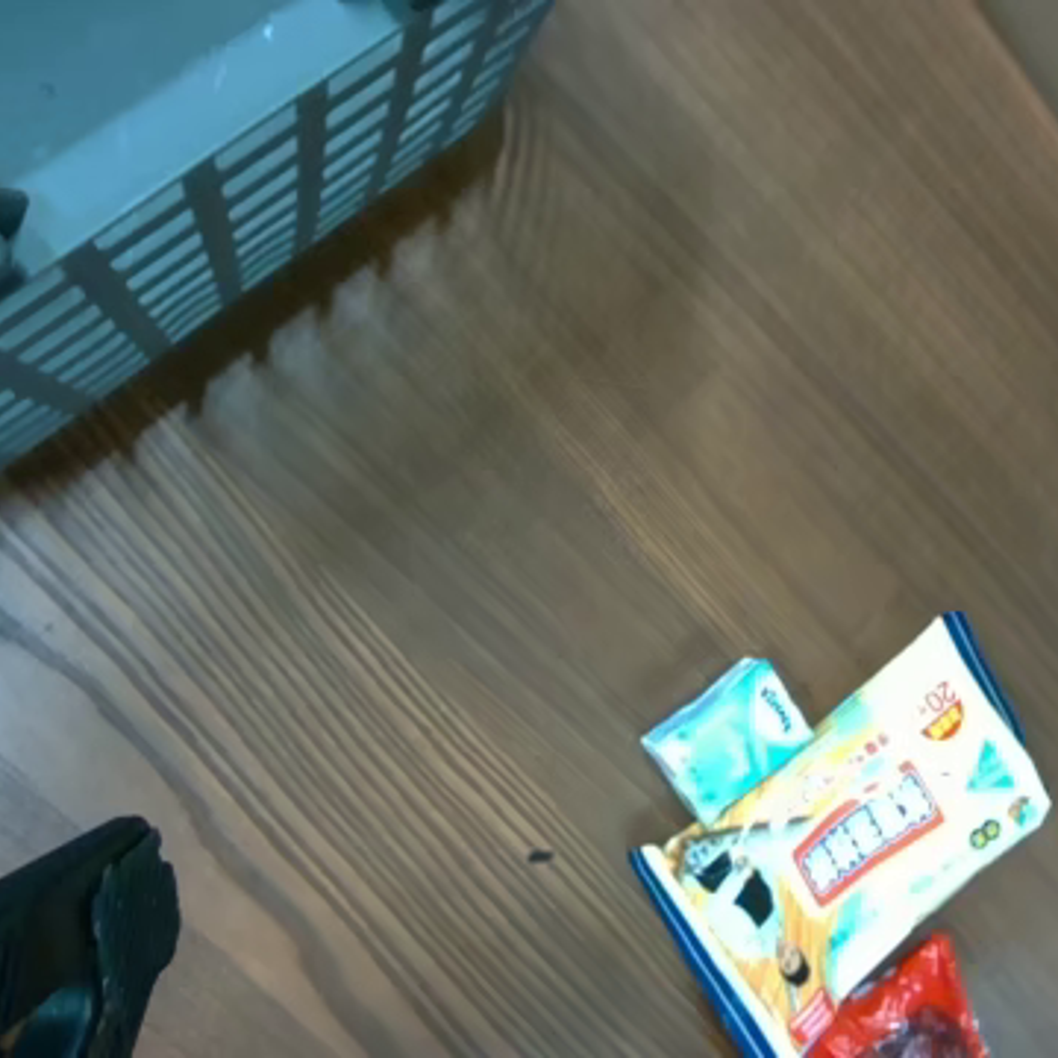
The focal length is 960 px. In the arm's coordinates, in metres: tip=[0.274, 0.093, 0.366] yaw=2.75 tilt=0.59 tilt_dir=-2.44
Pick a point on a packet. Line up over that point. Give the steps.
Packet: pixel (797, 886)
Going straight down, the gripper lands at: (414, 642)
Error right in the picture ≈ 0.192 m
Error up in the picture ≈ -0.122 m
Picture right, in the arm's axes = (cos(yaw), sin(yaw)) = (cos(2.75), sin(2.75)) = (-0.924, 0.382)
Picture up, in the arm's axes = (-sin(yaw), cos(yaw)) = (-0.382, -0.924)
Move = error right × picture right + error up × picture up = 0.192 × (-0.924, 0.382) + (-0.122) × (-0.382, -0.924) = (-0.131, 0.186) m
New position = tip + move = (0.274, 0.093) + (-0.131, 0.186) = (0.143, 0.279) m
Distance to move = √((-0.131)² + 0.186²) = 0.228 m
Lined up before the move (within 0.02 m)? 0.228 ≥ 0.02, so no
